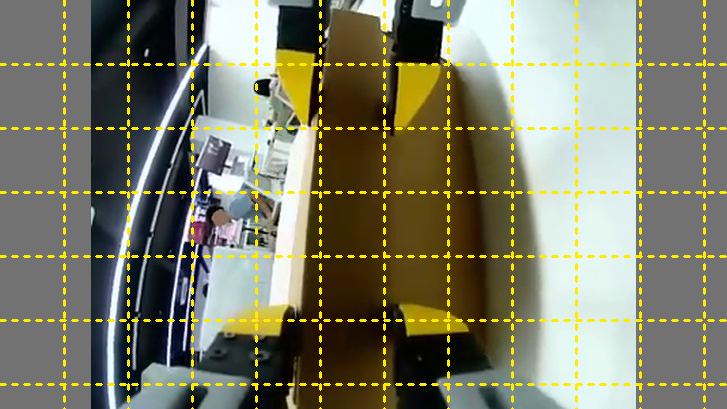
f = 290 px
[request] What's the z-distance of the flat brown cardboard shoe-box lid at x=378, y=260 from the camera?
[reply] About 0.132 m
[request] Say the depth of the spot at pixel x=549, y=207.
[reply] About 0.137 m
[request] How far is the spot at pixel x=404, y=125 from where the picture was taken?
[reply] About 0.155 m
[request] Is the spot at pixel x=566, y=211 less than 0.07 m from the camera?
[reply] No
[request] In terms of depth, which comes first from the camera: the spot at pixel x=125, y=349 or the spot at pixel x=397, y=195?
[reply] The spot at pixel x=397, y=195
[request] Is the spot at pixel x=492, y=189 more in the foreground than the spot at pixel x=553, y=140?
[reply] No
